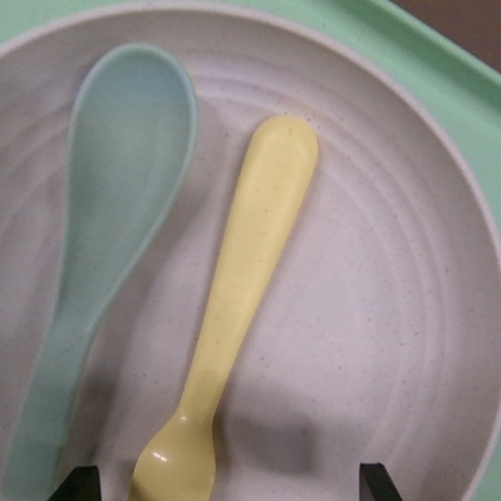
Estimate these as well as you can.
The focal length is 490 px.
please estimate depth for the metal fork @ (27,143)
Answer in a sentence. I can't find the metal fork in this picture.
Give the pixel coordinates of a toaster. I'd need a view that shows the toaster, and this one doesn't.
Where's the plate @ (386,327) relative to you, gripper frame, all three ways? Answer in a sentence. Shift 5.4 centimeters right, 5.0 centimeters up and 1.1 centimeters forward.
